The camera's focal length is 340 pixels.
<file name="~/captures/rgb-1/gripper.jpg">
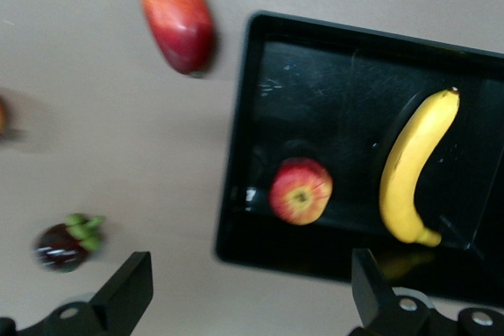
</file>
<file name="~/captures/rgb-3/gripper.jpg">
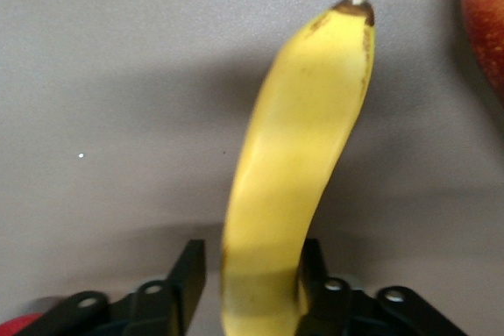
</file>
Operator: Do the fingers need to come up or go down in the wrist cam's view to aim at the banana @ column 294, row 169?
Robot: up
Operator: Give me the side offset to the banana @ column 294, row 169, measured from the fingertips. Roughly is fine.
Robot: 17 mm to the right
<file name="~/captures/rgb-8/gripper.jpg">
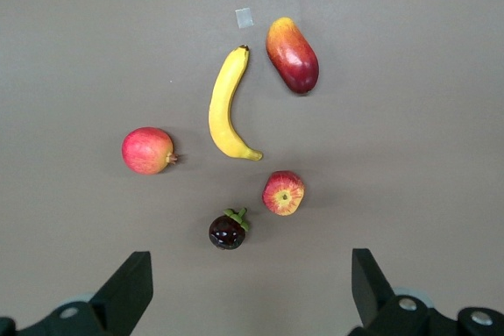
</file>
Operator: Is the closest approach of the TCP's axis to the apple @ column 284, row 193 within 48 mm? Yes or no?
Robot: no
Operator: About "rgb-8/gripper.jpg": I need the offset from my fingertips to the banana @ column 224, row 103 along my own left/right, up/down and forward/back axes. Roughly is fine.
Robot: 72 mm to the left / 69 mm up / 393 mm forward
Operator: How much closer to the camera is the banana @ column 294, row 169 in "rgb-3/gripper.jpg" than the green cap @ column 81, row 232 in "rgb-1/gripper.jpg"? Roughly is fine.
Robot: 287 mm
